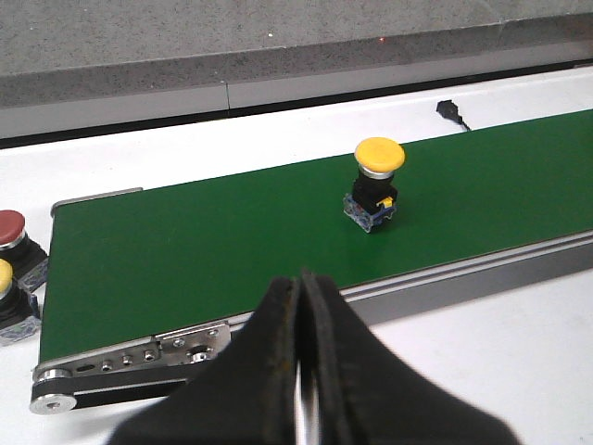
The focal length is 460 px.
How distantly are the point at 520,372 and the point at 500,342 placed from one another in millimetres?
28

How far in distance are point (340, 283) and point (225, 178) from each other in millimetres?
155

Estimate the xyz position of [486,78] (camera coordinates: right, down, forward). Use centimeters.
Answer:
(28.2, -18.6, 68.4)

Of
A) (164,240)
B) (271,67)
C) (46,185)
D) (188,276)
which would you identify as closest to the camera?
(188,276)

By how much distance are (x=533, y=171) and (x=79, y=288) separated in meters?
0.424

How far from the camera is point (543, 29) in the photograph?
0.631 m

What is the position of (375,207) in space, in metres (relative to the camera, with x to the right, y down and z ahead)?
(0.064, 0.003, 0.370)

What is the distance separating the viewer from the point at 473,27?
23.69 inches

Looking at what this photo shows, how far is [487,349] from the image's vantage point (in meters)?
0.401

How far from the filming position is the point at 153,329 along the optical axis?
12.91 inches

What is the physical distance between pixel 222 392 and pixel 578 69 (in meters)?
0.811

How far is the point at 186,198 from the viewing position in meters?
0.417

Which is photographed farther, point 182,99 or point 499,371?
point 182,99

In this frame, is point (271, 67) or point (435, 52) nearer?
point (271, 67)

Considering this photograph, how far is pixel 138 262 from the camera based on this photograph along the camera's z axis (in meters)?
0.368

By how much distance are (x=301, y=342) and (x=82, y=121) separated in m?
0.550

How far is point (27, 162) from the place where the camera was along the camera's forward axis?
54.4cm

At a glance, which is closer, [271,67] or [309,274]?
[309,274]

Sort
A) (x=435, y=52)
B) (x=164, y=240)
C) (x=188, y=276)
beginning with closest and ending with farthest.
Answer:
(x=188, y=276), (x=164, y=240), (x=435, y=52)

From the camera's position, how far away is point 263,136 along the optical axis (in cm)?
59.1

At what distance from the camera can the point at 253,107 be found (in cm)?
61.8

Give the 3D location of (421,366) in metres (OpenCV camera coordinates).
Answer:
(0.105, 0.138, 0.391)

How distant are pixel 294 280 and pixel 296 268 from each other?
0.257m
